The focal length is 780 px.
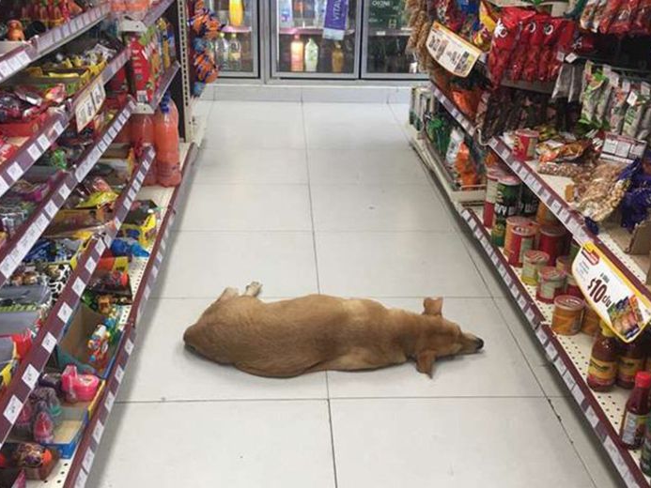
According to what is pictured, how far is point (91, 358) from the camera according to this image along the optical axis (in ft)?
8.28

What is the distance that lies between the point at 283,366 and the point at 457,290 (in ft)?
3.71

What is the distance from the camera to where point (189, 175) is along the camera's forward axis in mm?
4985

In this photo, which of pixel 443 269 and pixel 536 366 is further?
pixel 443 269

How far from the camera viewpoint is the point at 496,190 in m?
3.65

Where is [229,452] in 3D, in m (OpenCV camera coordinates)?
(-0.31, 0.67, 2.48)

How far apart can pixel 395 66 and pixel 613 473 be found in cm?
561

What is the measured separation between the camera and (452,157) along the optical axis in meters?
4.46

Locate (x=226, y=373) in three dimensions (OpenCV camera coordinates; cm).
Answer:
(-37, 48, 290)

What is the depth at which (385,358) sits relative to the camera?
2.92m

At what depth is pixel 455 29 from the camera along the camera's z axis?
171 inches

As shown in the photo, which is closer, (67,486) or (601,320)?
(67,486)

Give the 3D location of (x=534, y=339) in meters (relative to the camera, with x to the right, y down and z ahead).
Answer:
(0.87, 0.40, 3.23)

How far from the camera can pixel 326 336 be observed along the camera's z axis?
2877 mm

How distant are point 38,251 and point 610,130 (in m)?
2.01

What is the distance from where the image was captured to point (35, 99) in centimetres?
228

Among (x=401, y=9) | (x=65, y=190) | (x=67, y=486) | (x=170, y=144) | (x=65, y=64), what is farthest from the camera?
(x=401, y=9)

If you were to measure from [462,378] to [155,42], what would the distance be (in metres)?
2.46

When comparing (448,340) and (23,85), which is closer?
(23,85)

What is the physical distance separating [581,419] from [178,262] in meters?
2.01

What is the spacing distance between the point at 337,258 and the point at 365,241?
0.28 metres

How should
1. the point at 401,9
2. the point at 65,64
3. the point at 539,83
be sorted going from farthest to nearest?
the point at 401,9 → the point at 539,83 → the point at 65,64

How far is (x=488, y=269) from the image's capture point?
12.7ft
